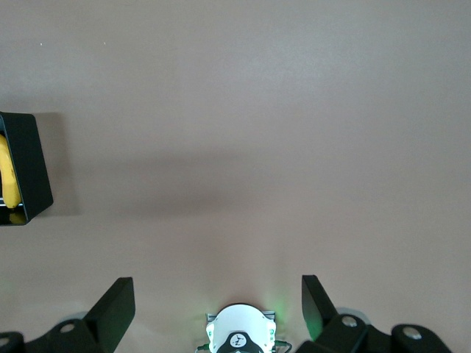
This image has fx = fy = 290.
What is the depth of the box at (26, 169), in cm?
63.1
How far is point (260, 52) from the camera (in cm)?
60.2
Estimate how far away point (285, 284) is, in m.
0.74
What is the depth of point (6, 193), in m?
0.61
